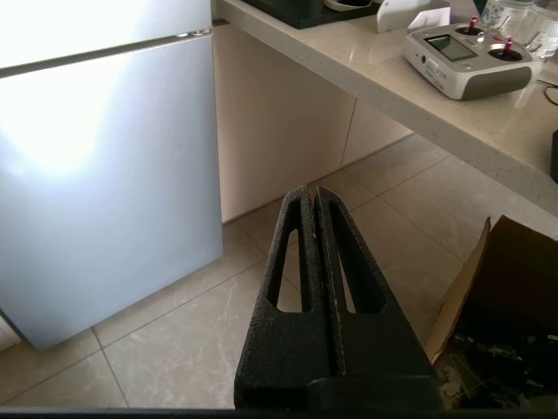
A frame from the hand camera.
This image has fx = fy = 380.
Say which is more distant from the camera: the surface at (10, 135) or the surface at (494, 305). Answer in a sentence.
Given the surface at (10, 135) and the surface at (494, 305), the farther one from the lens is the surface at (494, 305).

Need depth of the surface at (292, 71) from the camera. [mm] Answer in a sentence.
The range from the camera to the surface at (292, 71) is 1090 mm.

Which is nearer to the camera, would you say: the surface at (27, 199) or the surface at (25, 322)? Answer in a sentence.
Between the surface at (25, 322) and the surface at (27, 199), the nearer to the camera turns out to be the surface at (27, 199).

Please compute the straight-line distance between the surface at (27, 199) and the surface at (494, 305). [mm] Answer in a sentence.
The Euclidean distance from the surface at (27, 199) to the surface at (494, 305) measures 1233 mm.

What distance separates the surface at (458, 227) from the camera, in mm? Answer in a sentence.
From the lens, the surface at (458, 227) is about 1481 mm away.

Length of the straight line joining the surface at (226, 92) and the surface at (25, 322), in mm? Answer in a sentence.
The Euclidean distance from the surface at (226, 92) to the surface at (25, 322) measures 779 mm.

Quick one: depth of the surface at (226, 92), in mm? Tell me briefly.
The surface at (226, 92) is at a depth of 993 mm.

